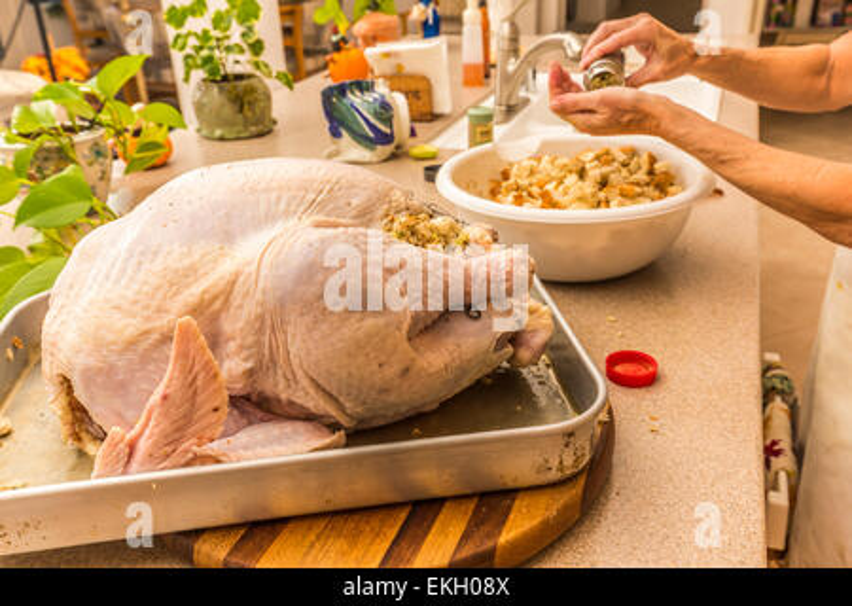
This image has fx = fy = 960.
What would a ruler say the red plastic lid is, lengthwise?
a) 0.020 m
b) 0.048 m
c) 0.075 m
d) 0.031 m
b
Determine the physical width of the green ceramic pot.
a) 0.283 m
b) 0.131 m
b
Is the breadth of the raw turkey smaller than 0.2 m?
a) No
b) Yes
a
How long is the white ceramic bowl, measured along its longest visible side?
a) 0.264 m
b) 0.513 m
a
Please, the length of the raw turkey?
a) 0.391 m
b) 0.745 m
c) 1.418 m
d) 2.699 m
a
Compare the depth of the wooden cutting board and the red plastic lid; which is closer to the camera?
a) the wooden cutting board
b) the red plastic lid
a
